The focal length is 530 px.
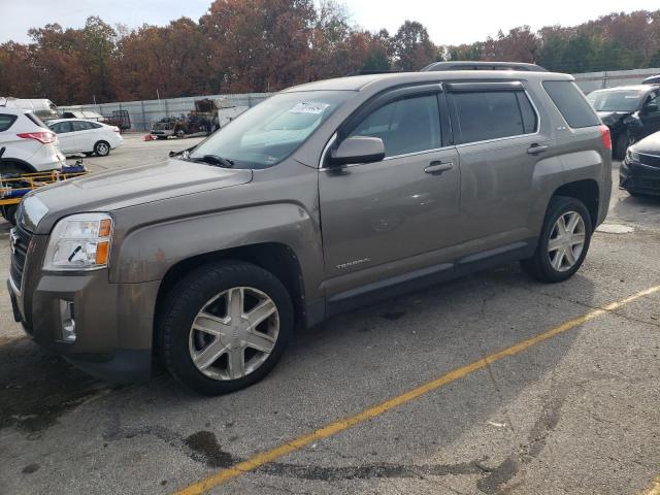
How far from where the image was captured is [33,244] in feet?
9.43

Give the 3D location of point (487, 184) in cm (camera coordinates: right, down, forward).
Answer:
(122, -49, 412)

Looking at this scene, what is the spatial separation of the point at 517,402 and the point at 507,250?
170 cm

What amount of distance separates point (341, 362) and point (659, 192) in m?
6.81

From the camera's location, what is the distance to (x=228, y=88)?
67.2 metres

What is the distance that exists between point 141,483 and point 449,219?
104 inches

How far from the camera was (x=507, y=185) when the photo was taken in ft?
13.9

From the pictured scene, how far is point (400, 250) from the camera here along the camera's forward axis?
375cm

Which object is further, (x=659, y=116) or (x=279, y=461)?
(x=659, y=116)

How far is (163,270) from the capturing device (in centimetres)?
283

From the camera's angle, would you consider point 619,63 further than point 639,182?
Yes

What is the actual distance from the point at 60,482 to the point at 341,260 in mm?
1953

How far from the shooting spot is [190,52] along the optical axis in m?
68.8

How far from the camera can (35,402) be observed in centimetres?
322

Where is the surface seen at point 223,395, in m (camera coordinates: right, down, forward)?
(-0.65, 0.89, 3.21)

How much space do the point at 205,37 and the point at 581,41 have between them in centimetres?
4528

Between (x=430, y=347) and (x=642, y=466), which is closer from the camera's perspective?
(x=642, y=466)

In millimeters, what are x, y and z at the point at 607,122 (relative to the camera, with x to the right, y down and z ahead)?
(6551, -2953, 12516)

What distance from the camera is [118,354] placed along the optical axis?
113 inches

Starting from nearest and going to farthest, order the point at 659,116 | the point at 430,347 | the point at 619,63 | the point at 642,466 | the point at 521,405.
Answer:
the point at 642,466 → the point at 521,405 → the point at 430,347 → the point at 659,116 → the point at 619,63

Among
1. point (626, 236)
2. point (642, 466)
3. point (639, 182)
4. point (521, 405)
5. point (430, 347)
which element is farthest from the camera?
point (639, 182)

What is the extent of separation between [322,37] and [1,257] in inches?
2520

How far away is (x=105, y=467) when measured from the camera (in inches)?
103
